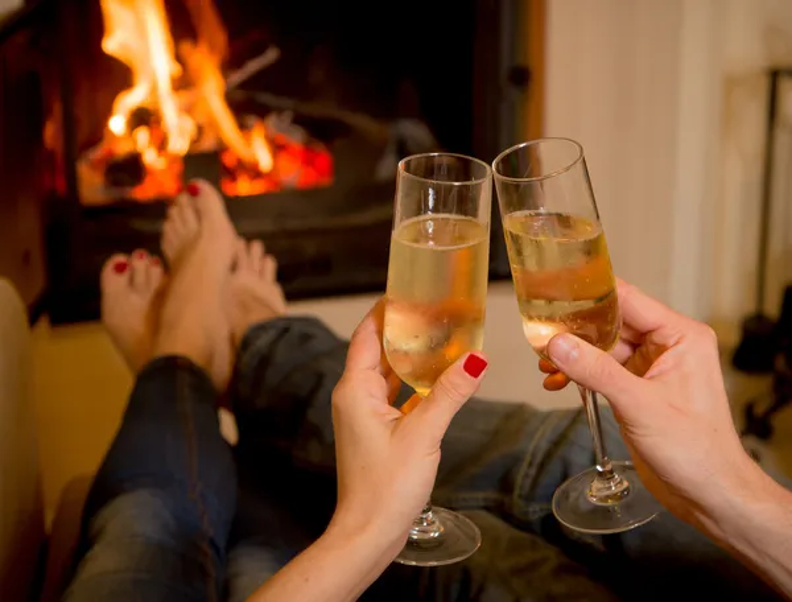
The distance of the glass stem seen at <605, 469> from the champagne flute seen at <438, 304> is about 170 mm.
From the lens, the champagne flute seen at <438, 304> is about 692 mm away.
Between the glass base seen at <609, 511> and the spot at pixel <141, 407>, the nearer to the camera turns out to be the glass base seen at <609, 511>.
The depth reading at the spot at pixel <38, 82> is 1167 mm.
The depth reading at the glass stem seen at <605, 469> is 797 mm.
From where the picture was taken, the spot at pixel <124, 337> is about 1173 mm away.
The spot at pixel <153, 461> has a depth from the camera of 850 mm.
